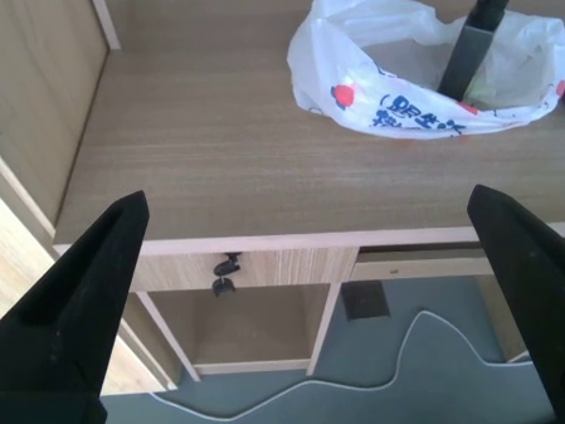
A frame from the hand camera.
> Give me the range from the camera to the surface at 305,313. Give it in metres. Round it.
Maybe 0.94 m.
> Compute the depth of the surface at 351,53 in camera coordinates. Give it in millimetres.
It's roughly 424 mm from the lens.
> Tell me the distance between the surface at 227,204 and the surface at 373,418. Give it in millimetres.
Estimated: 771 mm.
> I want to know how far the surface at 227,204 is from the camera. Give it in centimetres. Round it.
The camera is 43 cm from the surface at 227,204.
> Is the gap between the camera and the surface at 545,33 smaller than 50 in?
Yes.
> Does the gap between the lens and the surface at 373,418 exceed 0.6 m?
Yes.
